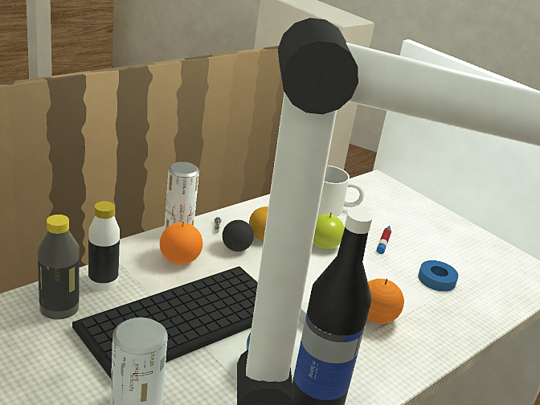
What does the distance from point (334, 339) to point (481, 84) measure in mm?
373

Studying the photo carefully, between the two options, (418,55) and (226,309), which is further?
(418,55)

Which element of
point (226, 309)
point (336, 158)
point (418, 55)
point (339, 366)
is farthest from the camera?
point (336, 158)

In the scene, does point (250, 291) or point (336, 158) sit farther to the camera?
point (336, 158)

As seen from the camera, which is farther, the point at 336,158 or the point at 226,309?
the point at 336,158

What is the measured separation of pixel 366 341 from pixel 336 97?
22.68 inches

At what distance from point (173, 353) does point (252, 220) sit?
0.352 metres

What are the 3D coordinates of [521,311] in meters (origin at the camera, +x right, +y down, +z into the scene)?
(0.439, 0.190, 1.201)

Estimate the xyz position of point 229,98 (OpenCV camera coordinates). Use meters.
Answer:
(-0.096, -0.246, 1.636)

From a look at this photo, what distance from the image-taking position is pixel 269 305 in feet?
2.376

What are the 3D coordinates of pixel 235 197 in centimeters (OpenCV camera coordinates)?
(-9.2, -1.4, 181.3)

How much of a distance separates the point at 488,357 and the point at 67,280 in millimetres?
953

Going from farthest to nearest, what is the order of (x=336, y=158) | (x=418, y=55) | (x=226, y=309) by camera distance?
(x=336, y=158) > (x=418, y=55) > (x=226, y=309)

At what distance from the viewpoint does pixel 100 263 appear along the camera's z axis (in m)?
1.070

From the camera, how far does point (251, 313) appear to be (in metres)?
1.069

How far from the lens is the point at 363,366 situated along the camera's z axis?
3.362 ft

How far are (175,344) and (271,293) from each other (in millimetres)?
321

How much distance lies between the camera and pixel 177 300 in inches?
42.20

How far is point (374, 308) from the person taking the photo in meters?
1.081

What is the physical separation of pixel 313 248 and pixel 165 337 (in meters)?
0.492

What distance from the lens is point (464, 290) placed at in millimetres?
1233

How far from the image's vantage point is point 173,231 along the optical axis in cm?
115.5

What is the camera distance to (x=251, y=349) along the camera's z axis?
2.524ft
